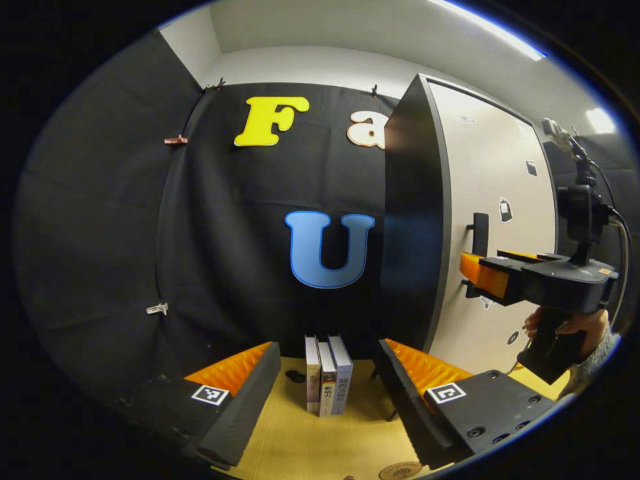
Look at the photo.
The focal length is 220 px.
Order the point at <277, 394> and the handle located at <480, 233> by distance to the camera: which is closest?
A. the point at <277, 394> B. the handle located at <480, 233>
B.
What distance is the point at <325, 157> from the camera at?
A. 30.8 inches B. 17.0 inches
A.
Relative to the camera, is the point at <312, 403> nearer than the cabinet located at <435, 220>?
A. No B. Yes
A.
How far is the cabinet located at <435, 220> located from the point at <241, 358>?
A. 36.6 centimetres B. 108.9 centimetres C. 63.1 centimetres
A.
